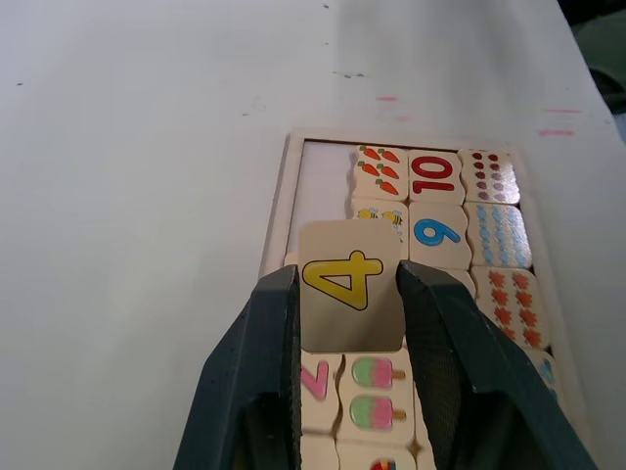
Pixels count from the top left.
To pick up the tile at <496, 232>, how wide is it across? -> 1.1 in.
